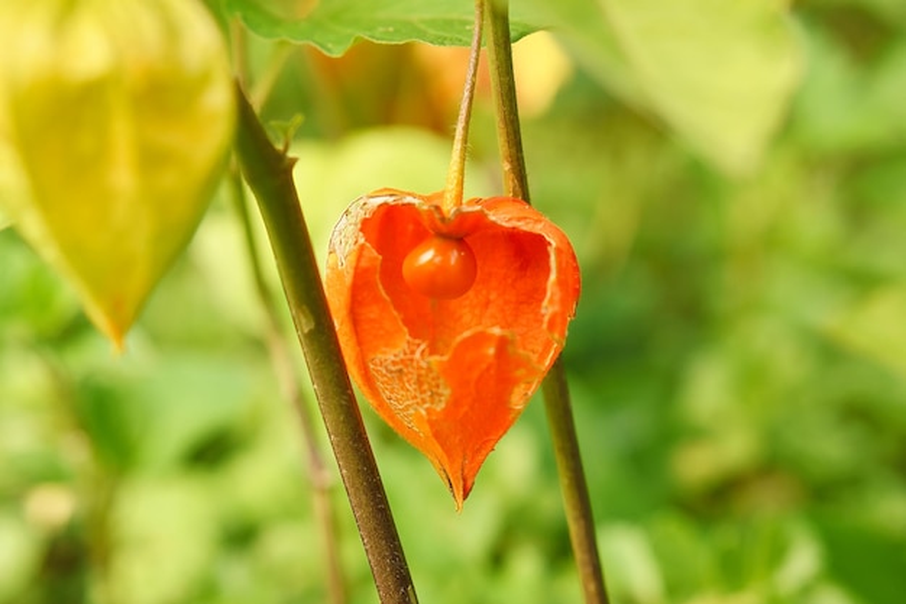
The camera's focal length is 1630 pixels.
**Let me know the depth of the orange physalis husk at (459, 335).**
Approximately 27.5 cm.

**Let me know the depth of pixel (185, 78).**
Approximately 21.3 cm.

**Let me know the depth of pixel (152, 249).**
Approximately 21.4 cm.

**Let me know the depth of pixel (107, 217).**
Approximately 21.6 cm.

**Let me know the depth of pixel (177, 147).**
Approximately 21.3 cm.

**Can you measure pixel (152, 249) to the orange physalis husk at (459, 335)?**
Approximately 7.4 cm.

